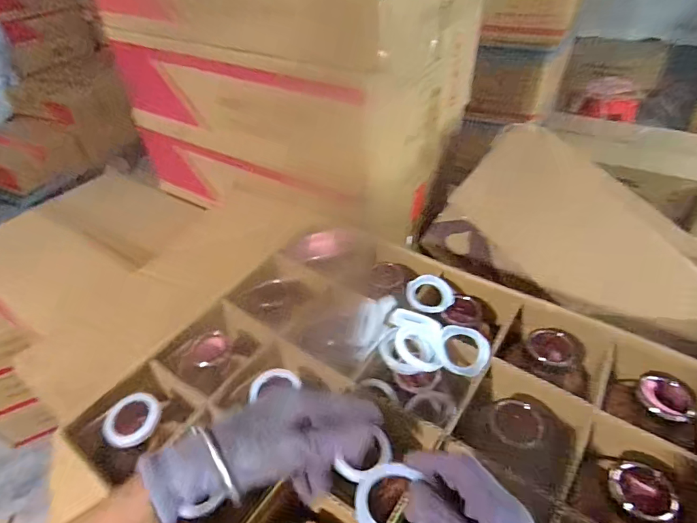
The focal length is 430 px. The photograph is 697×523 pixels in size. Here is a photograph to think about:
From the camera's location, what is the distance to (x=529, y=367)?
56.5 centimetres

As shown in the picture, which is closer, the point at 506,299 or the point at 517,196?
the point at 506,299

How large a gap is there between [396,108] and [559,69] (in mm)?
1425

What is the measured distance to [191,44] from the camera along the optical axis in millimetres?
808

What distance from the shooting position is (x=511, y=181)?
1.086m

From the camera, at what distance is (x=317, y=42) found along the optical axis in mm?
791

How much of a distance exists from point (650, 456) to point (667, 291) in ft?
1.656

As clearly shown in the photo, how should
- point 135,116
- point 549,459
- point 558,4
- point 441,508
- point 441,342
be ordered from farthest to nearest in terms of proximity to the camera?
point 558,4 → point 135,116 → point 441,342 → point 549,459 → point 441,508

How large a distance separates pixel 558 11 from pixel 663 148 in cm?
70.7

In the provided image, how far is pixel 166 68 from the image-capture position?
2.810ft

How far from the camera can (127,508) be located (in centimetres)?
26.0

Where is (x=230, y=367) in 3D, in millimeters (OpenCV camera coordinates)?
(-144, 128, 519)

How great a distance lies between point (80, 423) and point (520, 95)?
77.84 inches

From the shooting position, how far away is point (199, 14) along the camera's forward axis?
770 mm

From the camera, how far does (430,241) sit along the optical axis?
1.047 meters

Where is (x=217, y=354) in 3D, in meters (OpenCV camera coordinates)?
(-0.165, 0.117, 0.538)

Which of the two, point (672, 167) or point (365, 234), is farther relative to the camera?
point (672, 167)

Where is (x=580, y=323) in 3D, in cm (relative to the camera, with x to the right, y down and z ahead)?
(29.6, 8.0, 57.2)

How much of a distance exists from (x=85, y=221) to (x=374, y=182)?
0.824 meters

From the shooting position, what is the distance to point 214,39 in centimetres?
80.0

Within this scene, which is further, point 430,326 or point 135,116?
point 135,116

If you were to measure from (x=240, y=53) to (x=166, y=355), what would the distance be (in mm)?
587

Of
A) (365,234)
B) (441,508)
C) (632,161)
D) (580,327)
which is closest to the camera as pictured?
(441,508)
